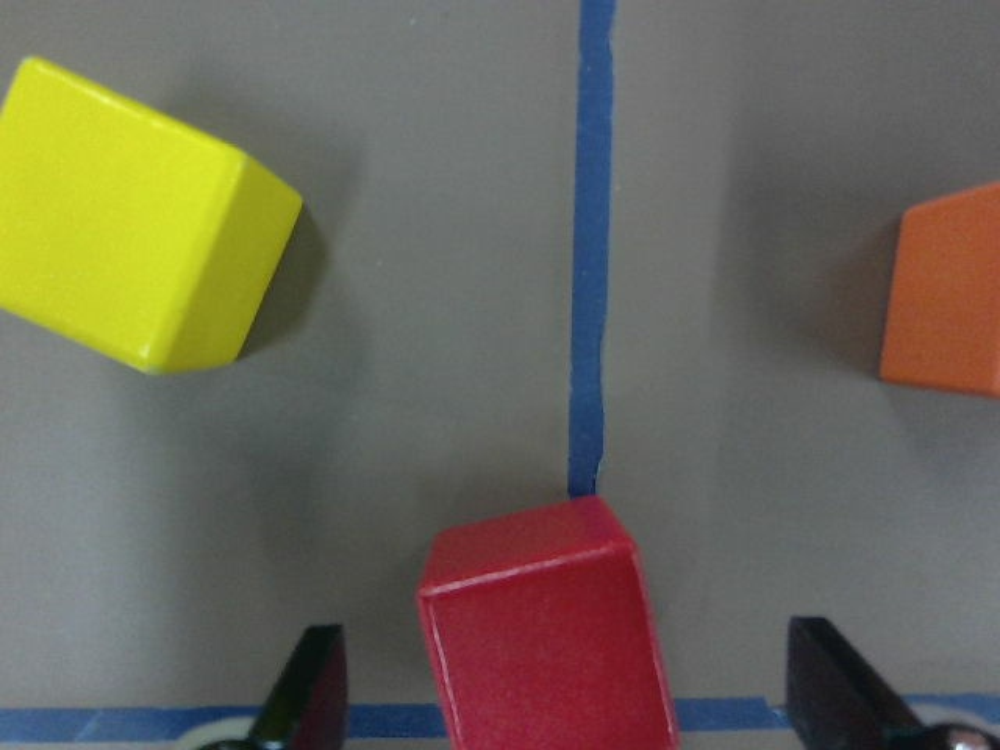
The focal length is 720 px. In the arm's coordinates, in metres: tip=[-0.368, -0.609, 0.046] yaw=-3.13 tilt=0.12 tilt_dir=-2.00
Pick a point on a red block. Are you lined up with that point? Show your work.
Red block: at (536, 617)
Spot straight below the gripper: (560, 637)
Gap right in the picture ≈ -0.006 m
Gap up in the picture ≈ 0.007 m
Picture right, in the arm's axes = (cos(yaw), sin(yaw)) = (cos(-3.13), sin(-3.13)) = (-1.000, -0.012)
Picture up, in the arm's axes = (-sin(yaw), cos(yaw)) = (0.012, -1.000)
Move = gap right × picture right + gap up × picture up = -0.006 × (-1.000, -0.012) + 0.007 × (0.012, -1.000) = (0.006, -0.007) m
Goal = tip + move = (-0.368, -0.609) + (0.006, -0.007) = (-0.362, -0.616) m
Length of the move = √(0.006² + (-0.007)²) = 0.009 m
Lined up (within 0.02 m)? 0.009 < 0.02, so yes
